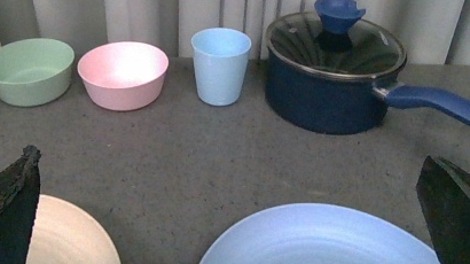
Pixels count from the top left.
Q1. Which side, right or left, should the arm veer to avoid clipping the dark blue saucepan?
A. right
B. left
A1. B

Q2. If the dark blue saucepan must end up exactly halfway across the photo, which way does it travel, right or left?
A. left
B. right
A2. A

